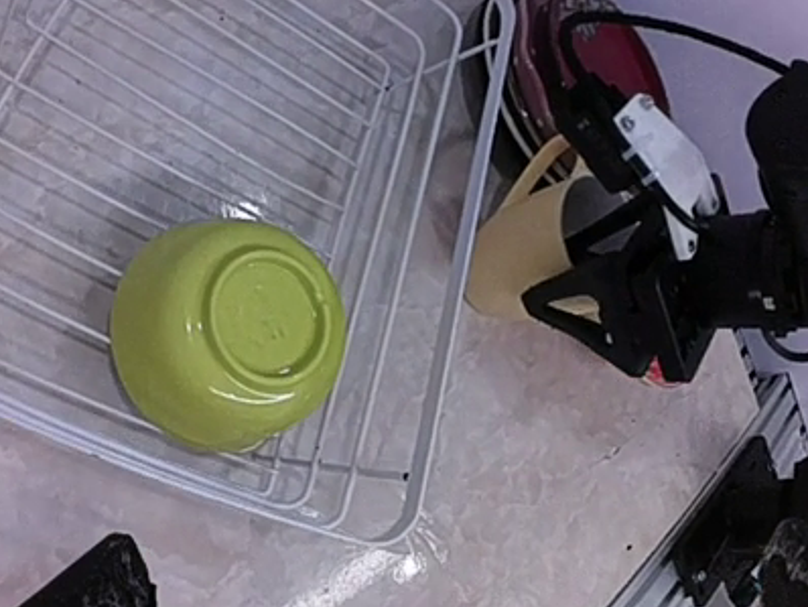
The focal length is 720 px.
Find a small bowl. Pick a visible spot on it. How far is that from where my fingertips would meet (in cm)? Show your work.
Where the fingertips would meet: at (453, 575), depth ≈ 9.4 cm
Small bowl: at (228, 321), depth ≈ 28.2 cm
Forward = object depth - fingertip depth = 28.2 - 9.4 = 18.8 cm
Right of the fingertips ≈ -8.9 cm
Down from the fingertips ≈ -1.0 cm
Total distance = √(forward² + right² + down²) = √(18.8² + (-8.9)² + (-1.0)²) = 20.8 cm
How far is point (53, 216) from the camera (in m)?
0.312
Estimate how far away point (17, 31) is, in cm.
32.0
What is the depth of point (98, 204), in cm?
33.0
